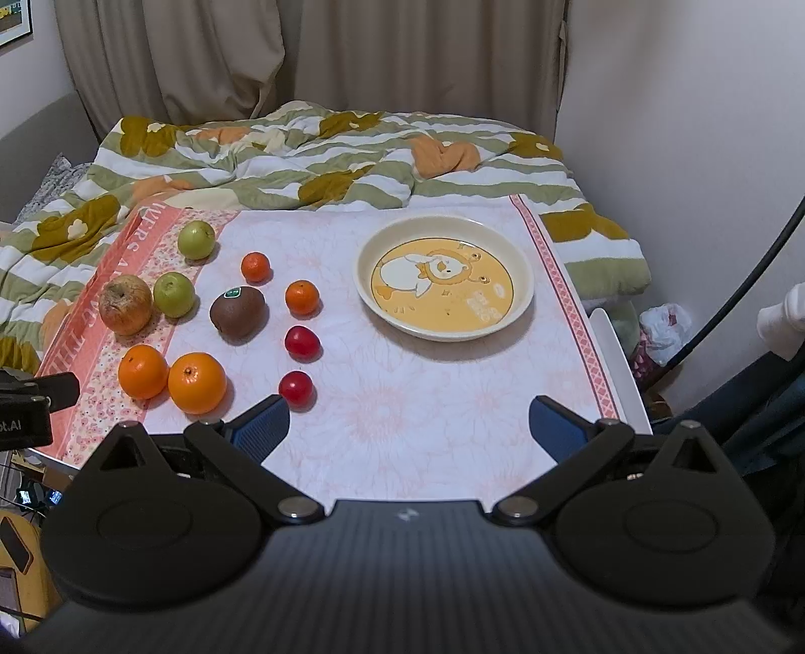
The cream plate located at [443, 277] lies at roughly 443 mm from the camera.
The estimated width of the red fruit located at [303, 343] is 36 mm.
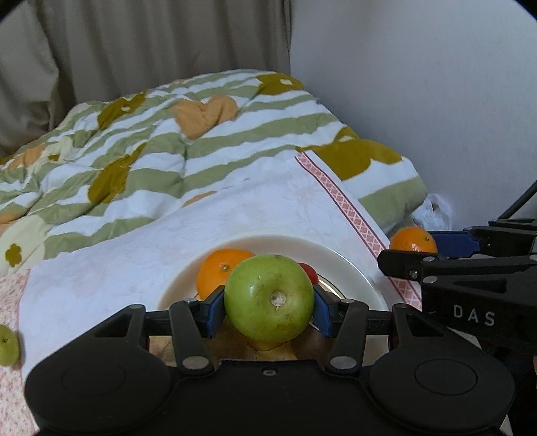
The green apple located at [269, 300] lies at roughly 123 mm from the camera.
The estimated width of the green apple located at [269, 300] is 48 mm.
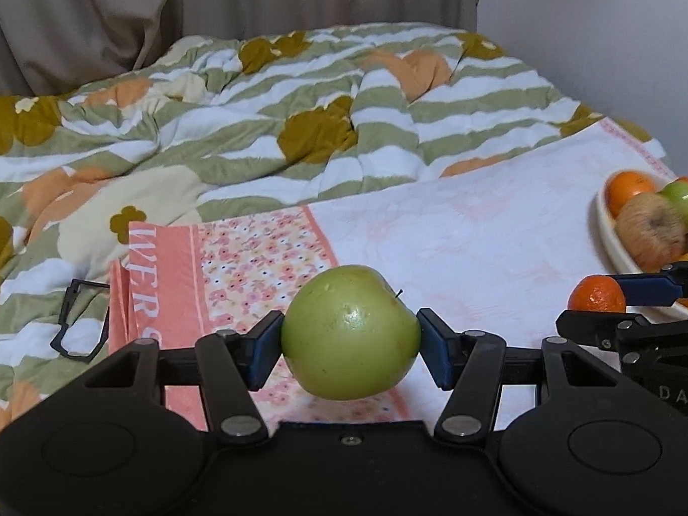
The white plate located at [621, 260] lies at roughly 264 mm from the camera.
